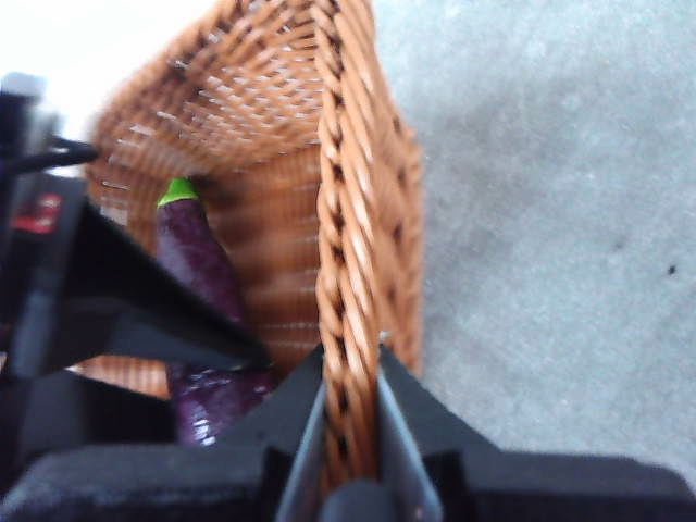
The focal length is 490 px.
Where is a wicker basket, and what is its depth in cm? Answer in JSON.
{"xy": [264, 103], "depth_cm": 22.0}
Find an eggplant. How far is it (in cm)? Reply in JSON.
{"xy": [211, 399], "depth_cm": 19.8}
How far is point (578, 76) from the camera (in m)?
0.259
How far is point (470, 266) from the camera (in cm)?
26.8
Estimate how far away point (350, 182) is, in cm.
11.8
